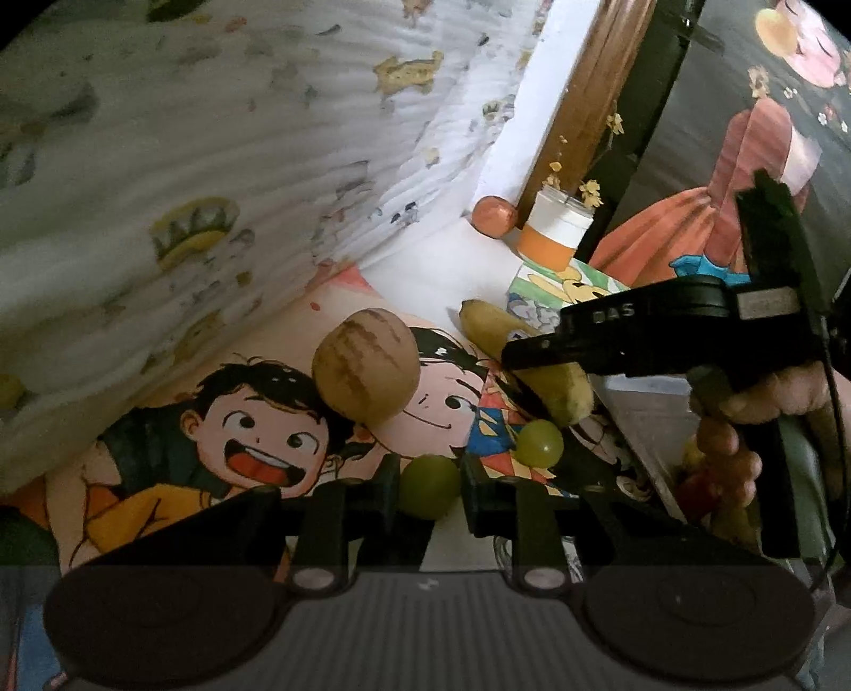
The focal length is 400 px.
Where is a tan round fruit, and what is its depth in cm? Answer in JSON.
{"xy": [367, 361], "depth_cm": 16.2}
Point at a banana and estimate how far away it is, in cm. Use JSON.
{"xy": [562, 387], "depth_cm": 21.8}
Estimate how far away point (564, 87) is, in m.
0.453
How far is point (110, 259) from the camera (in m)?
0.076
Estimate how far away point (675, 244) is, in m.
0.674
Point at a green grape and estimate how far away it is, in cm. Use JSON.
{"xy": [539, 440], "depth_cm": 20.1}
